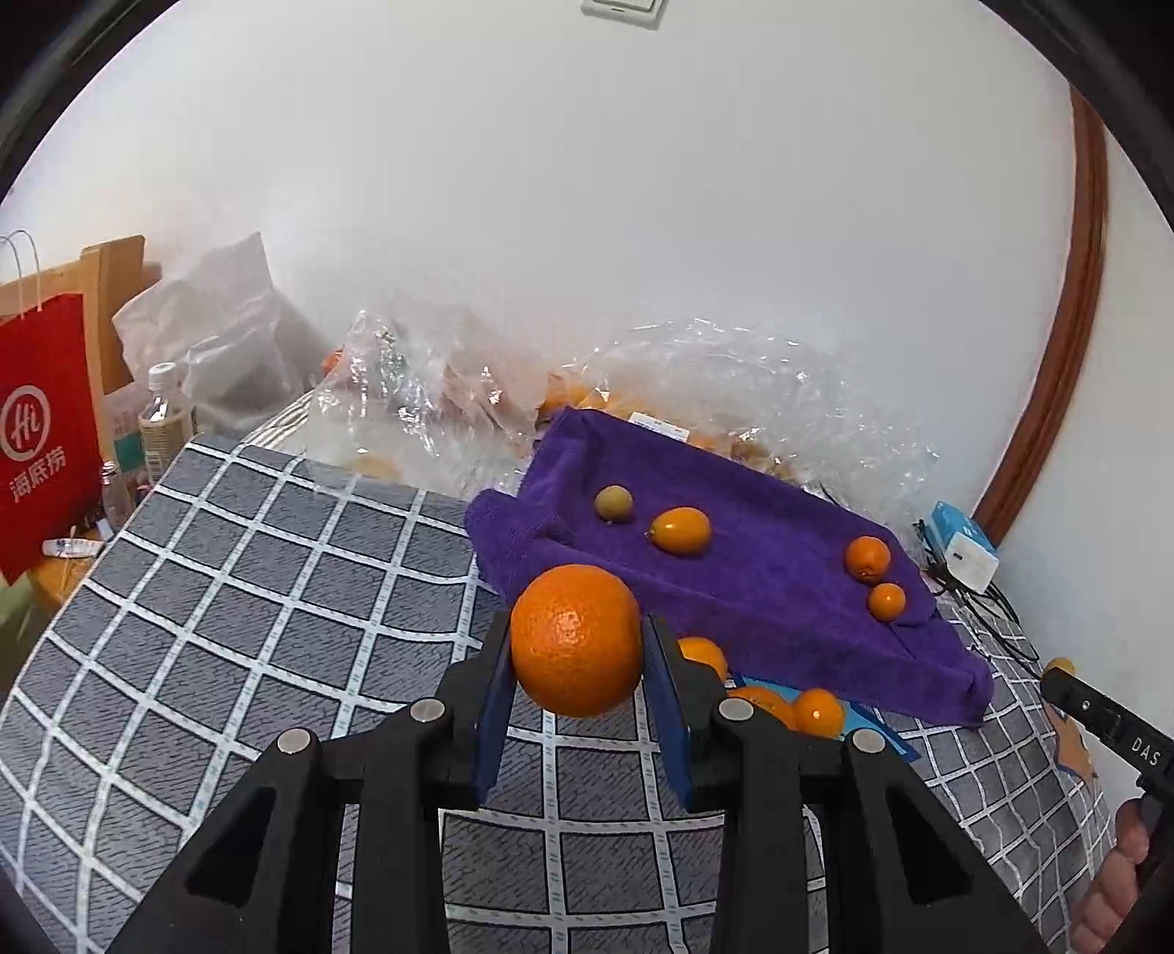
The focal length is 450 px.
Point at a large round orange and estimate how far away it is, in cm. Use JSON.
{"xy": [577, 647], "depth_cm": 9.7}
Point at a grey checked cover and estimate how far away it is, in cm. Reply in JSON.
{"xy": [258, 601], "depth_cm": 16.9}
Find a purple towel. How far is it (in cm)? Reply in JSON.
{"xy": [772, 594], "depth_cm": 28.8}
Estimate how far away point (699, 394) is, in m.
0.447
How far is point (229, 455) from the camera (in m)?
0.217
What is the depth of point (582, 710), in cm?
9.9
